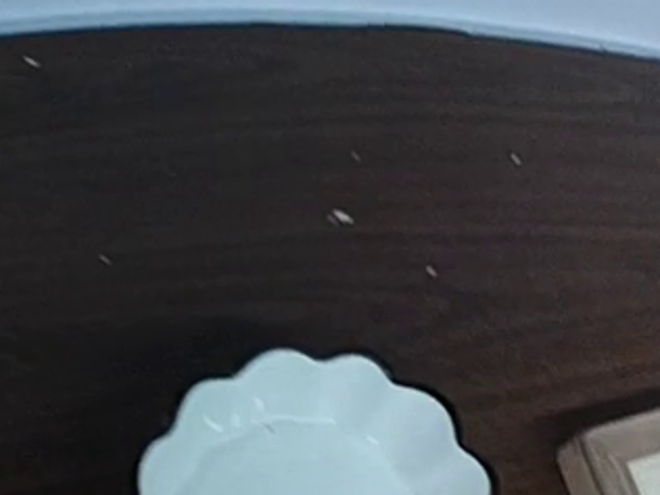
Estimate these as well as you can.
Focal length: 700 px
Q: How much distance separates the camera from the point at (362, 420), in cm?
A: 28.4 centimetres
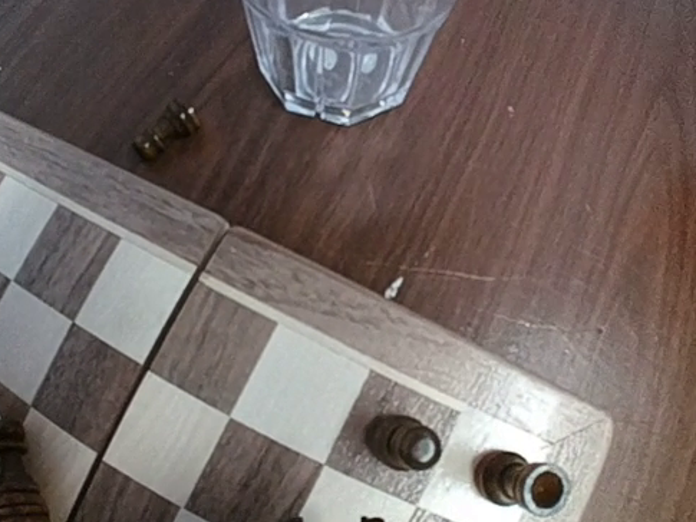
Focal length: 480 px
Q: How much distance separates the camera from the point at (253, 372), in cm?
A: 13.3 centimetres
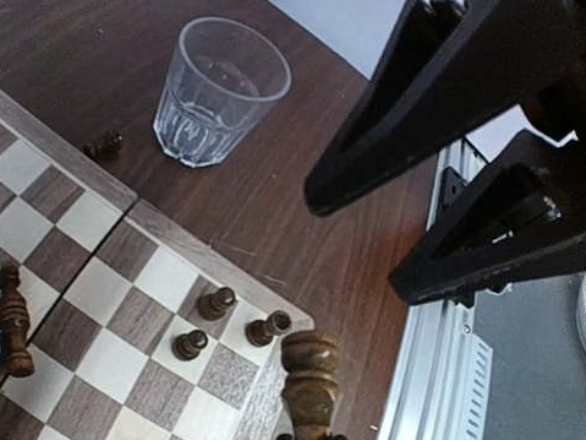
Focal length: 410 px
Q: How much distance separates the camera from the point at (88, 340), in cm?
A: 19.3 centimetres
